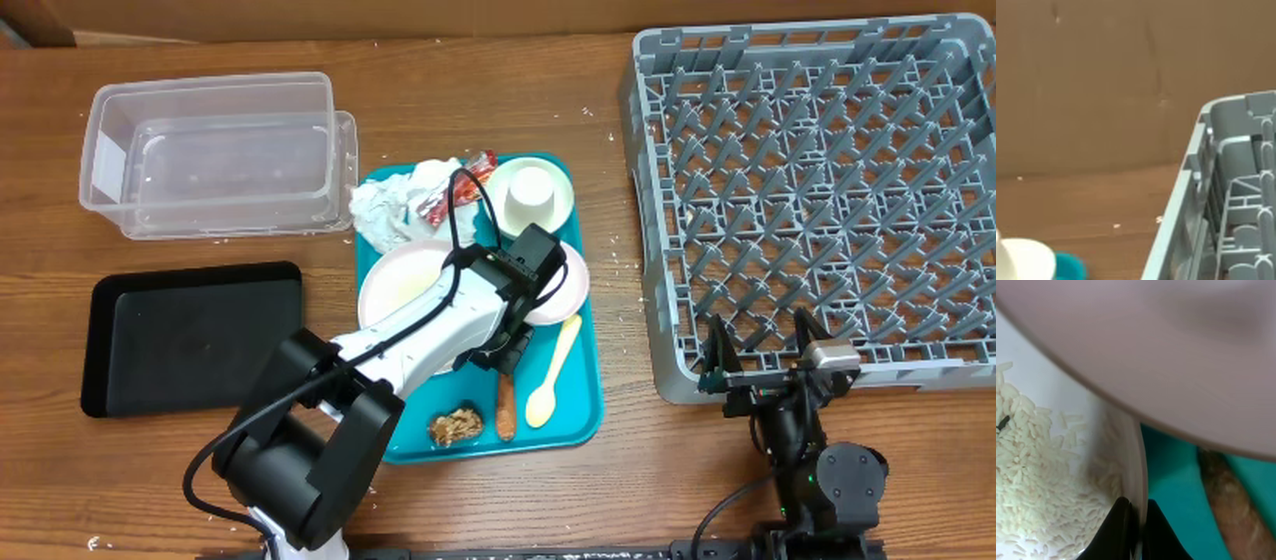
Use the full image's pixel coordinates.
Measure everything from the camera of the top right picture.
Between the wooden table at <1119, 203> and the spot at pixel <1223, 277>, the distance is 198 millimetres.
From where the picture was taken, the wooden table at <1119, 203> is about 583 millimetres away.
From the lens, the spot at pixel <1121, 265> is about 467 millimetres away.
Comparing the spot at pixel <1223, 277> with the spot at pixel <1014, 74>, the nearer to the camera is the spot at pixel <1223, 277>.
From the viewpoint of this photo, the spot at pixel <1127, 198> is 592 millimetres away.
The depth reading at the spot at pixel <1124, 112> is 647 millimetres.
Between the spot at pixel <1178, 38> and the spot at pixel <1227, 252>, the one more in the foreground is the spot at pixel <1227, 252>.
